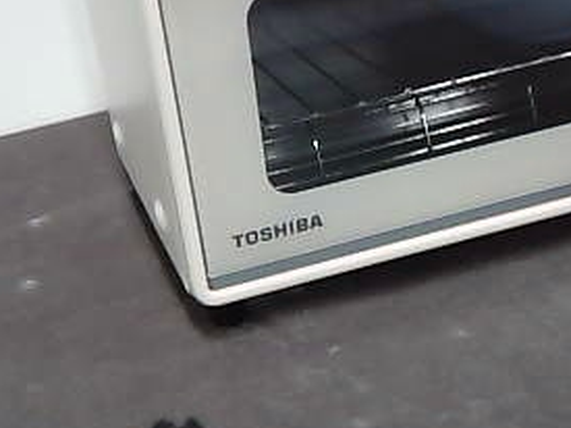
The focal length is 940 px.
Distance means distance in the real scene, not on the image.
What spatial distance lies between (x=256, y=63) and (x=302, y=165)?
51mm

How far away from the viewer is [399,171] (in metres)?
0.423

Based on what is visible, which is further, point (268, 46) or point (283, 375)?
point (283, 375)

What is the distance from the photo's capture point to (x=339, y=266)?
432 mm

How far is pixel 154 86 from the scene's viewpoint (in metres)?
0.374

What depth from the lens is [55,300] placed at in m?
0.484

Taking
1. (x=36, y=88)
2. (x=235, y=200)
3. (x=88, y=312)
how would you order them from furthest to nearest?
(x=36, y=88)
(x=88, y=312)
(x=235, y=200)

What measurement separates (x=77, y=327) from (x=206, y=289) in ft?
0.268

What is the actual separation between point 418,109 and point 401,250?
6.6 cm

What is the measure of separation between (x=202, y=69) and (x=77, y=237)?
0.673 ft

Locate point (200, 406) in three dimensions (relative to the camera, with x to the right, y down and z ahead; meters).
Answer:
(-0.036, 0.081, 0.393)

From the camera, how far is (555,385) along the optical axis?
385 mm

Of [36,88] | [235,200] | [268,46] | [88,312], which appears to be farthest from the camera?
[36,88]

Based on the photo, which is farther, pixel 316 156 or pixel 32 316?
pixel 32 316

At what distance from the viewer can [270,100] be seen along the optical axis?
0.390 metres

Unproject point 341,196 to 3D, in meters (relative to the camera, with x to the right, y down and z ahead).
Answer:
(0.024, -0.008, 0.420)

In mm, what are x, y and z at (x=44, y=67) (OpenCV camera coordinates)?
(-179, -110, 694)

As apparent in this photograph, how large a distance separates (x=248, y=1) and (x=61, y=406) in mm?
189

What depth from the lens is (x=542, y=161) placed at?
0.443 m

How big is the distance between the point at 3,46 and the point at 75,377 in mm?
342

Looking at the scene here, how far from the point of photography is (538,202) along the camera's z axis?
1.477 ft

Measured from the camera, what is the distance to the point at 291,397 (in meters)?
0.393
